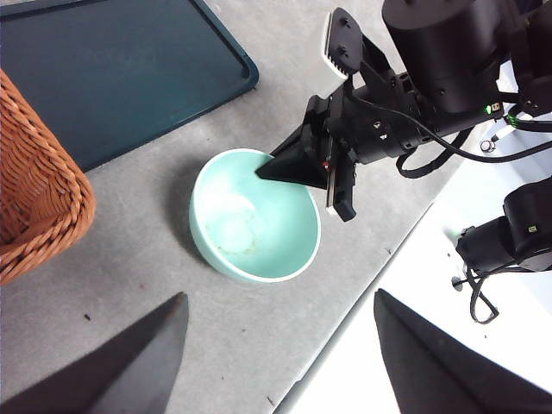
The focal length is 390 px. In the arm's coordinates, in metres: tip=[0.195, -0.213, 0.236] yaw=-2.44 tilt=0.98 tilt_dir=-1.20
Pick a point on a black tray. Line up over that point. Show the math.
Black tray: at (112, 70)
Going straight down, the gripper lands at: (158, 384)
Gap right in the image: about -0.088 m
Gap up in the image: about 0.267 m
Image right, in the arm's axes = (cos(yaw), sin(yaw)) = (cos(-2.44), sin(-2.44)) = (-0.764, -0.645)
Image up, in the arm's axes = (-sin(yaw), cos(yaw)) = (0.645, -0.764)
Move = gap right * image right + gap up * image up = -0.088 * (-0.764, -0.645) + 0.267 * (0.645, -0.764) = (0.239, -0.147) m
Goal = tip + move = (0.195, -0.213) + (0.239, -0.147) = (0.434, -0.360) m
Length of the move = sqrt(0.239^2 + (-0.147)^2) = 0.281 m
Lined up before the move (within 0.02 m)? 0.281 >= 0.02, so no
